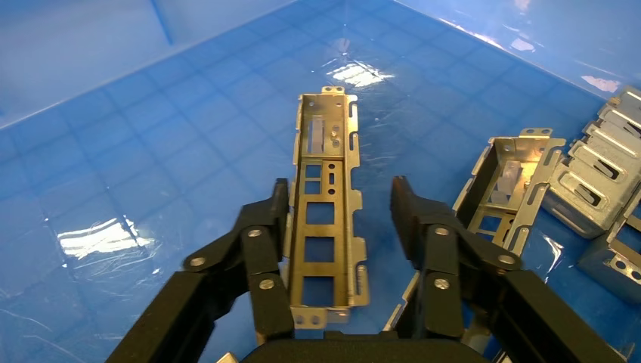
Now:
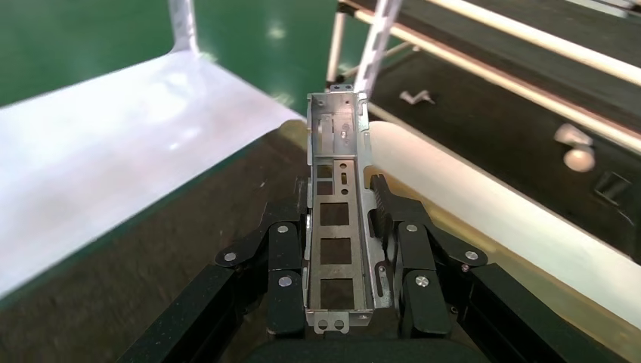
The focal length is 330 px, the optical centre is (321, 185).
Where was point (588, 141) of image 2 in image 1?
out of view
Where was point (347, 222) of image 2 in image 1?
moved
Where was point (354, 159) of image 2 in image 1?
moved
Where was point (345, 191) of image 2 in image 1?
moved
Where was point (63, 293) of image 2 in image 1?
out of view
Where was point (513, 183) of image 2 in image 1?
out of view
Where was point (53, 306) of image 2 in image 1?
out of view
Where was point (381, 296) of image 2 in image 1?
moved
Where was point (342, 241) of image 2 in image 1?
moved
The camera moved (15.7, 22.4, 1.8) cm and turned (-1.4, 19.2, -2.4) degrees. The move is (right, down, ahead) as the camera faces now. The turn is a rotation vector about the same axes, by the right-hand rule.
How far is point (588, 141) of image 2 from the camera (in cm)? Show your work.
Same point in image 1: out of view, so can't triangulate
Estimated depth: about 113.0 cm
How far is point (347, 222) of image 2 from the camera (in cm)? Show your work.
Same point in image 1: it moved, so can't triangulate
Estimated depth: about 16.4 cm
